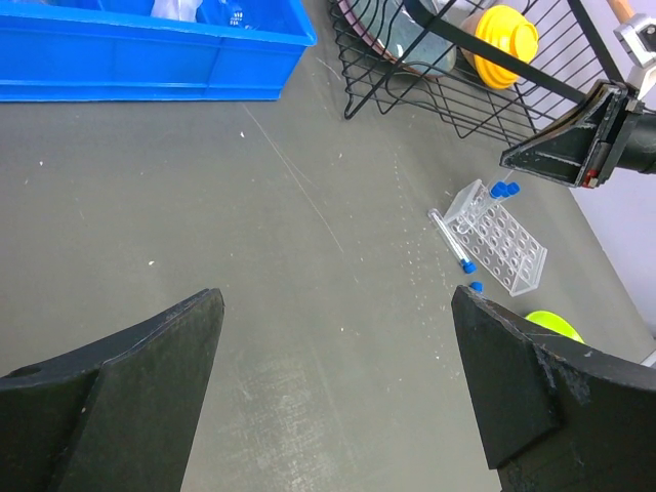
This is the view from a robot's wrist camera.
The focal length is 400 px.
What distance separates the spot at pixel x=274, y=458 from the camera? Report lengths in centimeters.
28.9 cm
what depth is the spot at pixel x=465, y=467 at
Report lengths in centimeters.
36.6 cm
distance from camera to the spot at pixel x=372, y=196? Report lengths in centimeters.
44.8 cm
